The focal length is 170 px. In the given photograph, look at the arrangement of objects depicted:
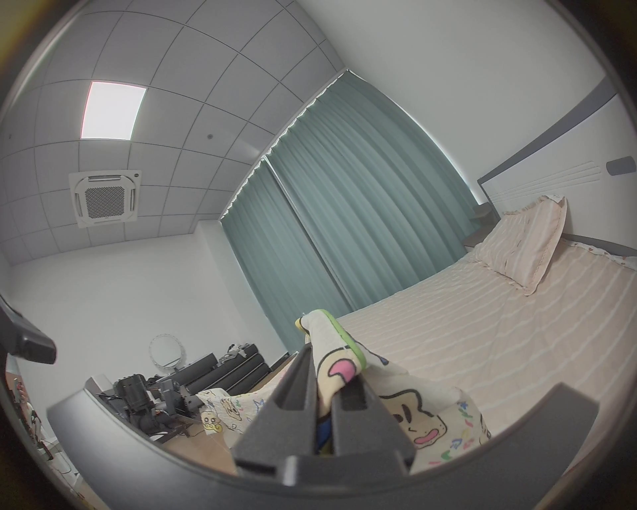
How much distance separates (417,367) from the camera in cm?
49.5

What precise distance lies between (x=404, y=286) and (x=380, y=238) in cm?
57.4

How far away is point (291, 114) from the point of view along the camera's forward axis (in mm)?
1887

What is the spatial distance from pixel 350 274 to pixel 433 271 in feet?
2.992

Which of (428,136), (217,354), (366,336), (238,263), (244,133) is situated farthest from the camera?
(238,263)

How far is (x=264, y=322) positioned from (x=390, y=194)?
2.672 meters

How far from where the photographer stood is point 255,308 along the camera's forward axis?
9.050 feet

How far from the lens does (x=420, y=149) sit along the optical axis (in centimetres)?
139.0

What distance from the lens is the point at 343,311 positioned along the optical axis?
81.96 inches

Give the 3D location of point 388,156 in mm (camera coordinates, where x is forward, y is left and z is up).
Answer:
(1548, -725, 1014)

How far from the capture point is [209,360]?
5.906ft

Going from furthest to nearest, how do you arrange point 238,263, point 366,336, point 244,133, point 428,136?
point 238,263 → point 244,133 → point 428,136 → point 366,336

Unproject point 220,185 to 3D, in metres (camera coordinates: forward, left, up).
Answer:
(2.351, 1.533, 1.086)

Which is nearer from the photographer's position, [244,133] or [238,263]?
[244,133]

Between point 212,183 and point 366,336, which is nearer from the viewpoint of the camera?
point 366,336

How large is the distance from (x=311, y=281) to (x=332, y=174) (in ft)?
4.456

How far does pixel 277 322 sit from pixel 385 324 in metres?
2.140

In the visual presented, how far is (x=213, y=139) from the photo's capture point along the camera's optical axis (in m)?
1.602

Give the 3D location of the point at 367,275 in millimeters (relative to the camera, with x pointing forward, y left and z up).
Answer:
(1870, -560, -234)

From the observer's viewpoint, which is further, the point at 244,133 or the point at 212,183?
the point at 212,183

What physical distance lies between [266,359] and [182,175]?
2945 millimetres

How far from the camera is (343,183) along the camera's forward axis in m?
1.829

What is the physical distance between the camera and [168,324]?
1871 mm
